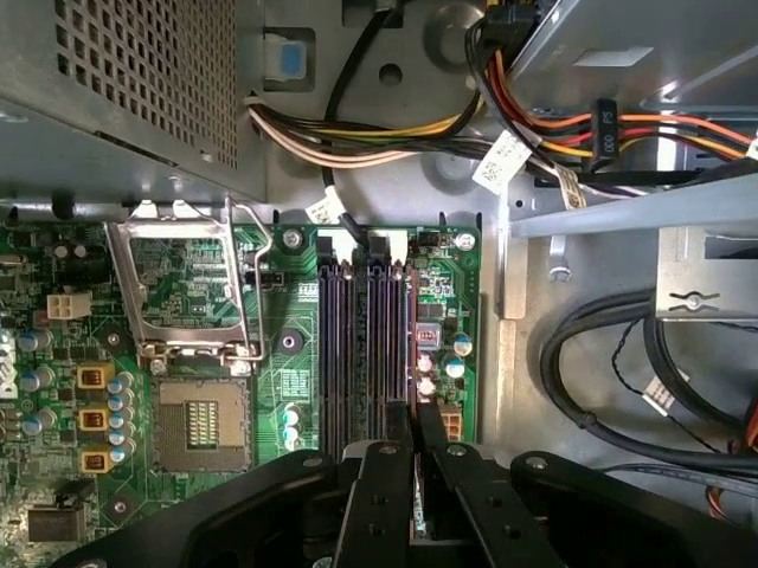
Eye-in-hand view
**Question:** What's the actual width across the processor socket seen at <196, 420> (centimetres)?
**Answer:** 4.0 centimetres

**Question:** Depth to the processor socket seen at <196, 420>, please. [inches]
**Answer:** 7.9 inches

